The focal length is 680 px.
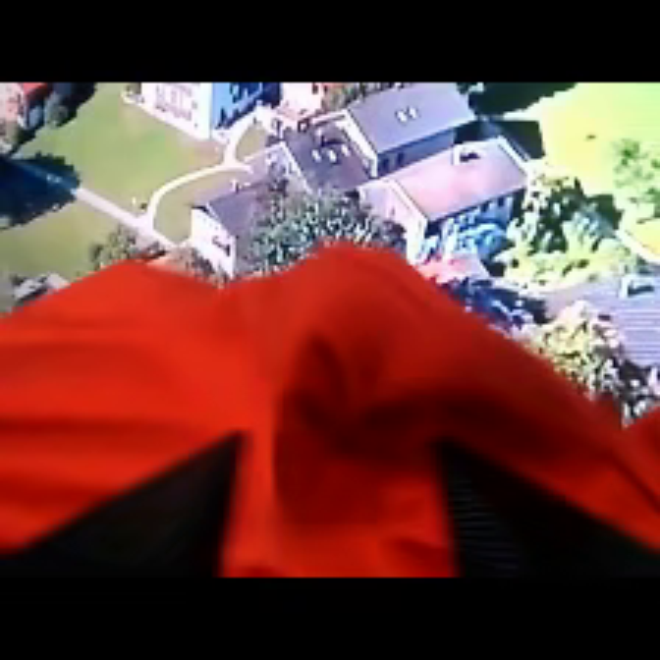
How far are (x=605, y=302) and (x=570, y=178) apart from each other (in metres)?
0.04

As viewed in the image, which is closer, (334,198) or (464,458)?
(464,458)

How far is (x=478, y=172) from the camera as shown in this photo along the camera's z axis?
8.25 inches

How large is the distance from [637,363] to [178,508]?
137mm

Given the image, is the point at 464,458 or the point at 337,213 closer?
the point at 464,458

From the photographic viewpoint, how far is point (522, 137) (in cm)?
20.2

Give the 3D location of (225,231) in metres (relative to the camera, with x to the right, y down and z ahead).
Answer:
(-0.024, -0.052, 0.259)

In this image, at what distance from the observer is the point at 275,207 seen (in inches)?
9.73

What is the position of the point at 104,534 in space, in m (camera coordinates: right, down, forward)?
(-0.031, 0.029, 0.114)

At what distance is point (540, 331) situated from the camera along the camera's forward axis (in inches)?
8.02

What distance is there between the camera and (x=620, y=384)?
0.637ft

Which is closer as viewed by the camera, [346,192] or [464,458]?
[464,458]

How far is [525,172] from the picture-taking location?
0.20 meters

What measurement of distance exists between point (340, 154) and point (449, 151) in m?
0.04

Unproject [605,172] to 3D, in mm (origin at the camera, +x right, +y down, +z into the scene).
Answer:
(90, -55, 192)

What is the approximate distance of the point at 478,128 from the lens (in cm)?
20.8

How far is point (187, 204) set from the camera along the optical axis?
0.877 ft

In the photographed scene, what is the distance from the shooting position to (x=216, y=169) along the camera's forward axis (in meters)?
0.26

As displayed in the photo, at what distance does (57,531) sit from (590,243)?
0.16m

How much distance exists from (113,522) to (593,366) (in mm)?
146
